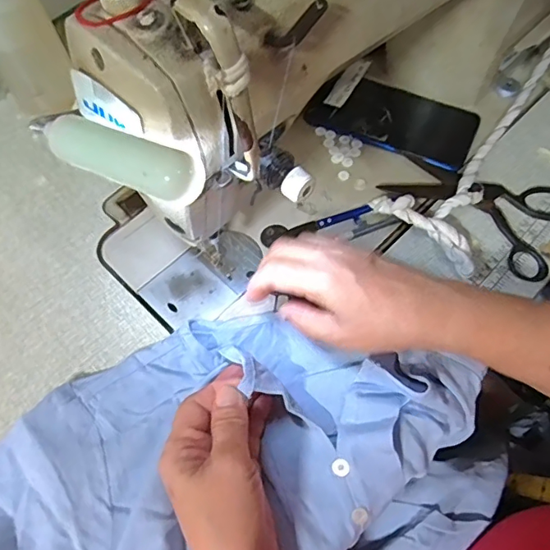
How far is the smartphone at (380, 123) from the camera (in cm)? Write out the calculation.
Edge pixels: (313, 95), (471, 146)
Physical size across the view ≈ 15.7 cm
Apparent size = √((471 − 313)² + (146 − 95)²) = 166 px
Focal length ≈ 500 px
Depth = focal length × physical size ÷ apparent size = 500 × 15.7 ÷ 166 = 47.3 cm
